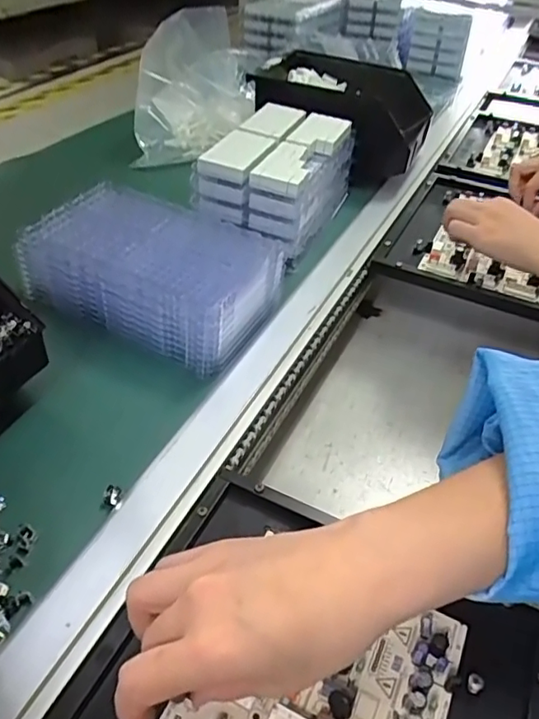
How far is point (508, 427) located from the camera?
293mm

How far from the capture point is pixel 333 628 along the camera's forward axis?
0.245 metres

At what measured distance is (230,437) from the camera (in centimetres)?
44.2

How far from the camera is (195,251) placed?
1.666ft

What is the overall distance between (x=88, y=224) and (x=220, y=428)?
9.00 inches

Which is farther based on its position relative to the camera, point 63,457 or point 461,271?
point 461,271

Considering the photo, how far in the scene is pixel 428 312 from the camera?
0.731 m

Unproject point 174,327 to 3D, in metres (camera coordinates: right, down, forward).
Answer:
(-0.080, -0.027, 0.471)

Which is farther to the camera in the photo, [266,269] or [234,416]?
[266,269]

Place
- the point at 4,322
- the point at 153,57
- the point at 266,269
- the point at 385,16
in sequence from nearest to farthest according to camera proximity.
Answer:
1. the point at 4,322
2. the point at 266,269
3. the point at 153,57
4. the point at 385,16

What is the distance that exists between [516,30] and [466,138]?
0.440 m

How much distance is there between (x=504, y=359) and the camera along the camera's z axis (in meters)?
0.345

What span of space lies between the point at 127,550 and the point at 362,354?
1.297ft

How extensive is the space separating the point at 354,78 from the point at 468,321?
0.362 m

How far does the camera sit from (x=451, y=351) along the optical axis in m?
0.685

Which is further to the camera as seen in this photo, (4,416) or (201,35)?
(201,35)

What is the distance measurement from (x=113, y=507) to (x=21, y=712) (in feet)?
0.416

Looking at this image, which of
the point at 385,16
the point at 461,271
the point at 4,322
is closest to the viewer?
the point at 4,322

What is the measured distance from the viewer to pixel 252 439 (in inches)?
17.57

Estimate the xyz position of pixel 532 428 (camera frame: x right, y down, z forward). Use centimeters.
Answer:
(13.4, 3.5, 28.9)

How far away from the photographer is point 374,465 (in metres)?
0.559

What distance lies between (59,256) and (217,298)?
0.476 ft

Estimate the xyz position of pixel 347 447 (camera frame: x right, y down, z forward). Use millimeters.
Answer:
(79, 89, 574)
